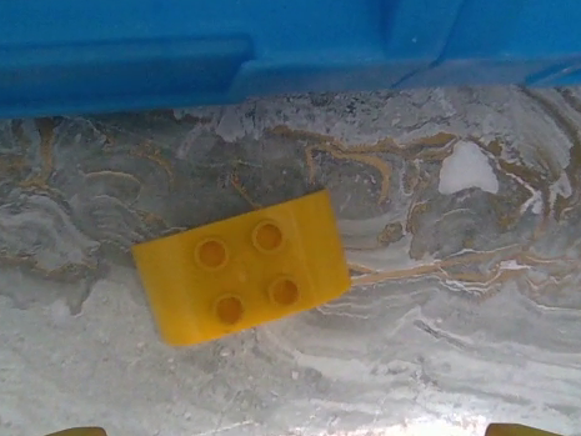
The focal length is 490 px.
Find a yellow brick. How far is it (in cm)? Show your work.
Pixel: (240, 267)
Opposite edges: (149, 299), (340, 243)
Size in pixels = sqrt((340 - 149)^2 + (299 - 243)^2) = 199 px
Physical size: about 5.9 cm
Distance = focal length * physical size / size in pixels = 490 * 5.9 / 199 = 14.5 cm
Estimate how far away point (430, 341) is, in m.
0.170
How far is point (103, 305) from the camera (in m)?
0.153
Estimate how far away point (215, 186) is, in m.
0.153
